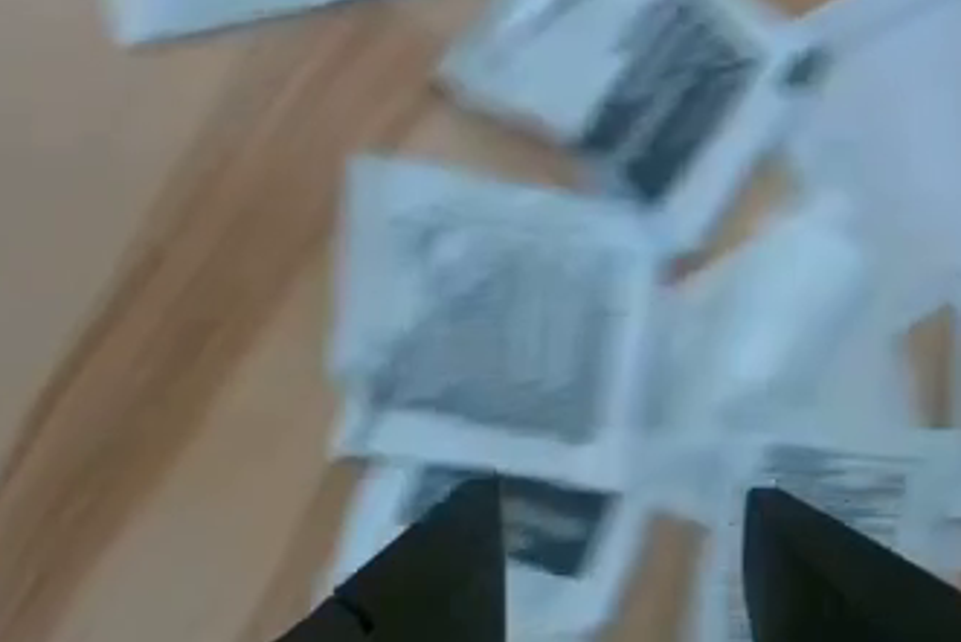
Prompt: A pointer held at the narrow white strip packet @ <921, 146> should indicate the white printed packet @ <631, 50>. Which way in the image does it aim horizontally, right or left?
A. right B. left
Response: B

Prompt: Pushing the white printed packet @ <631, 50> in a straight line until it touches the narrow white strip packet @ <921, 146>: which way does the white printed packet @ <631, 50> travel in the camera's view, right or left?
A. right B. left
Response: A

